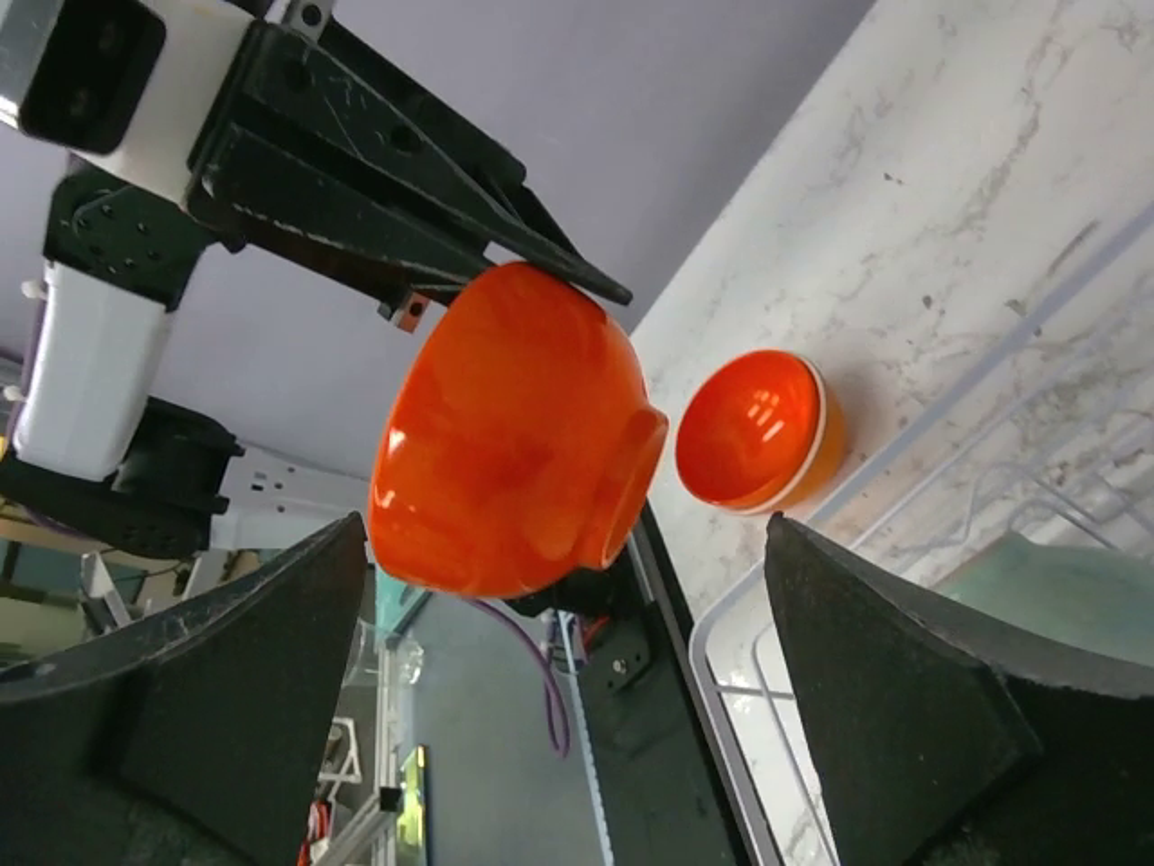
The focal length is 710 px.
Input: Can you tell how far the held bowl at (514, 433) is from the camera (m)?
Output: about 0.184 meters
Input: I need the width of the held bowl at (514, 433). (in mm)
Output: about 73 millimeters
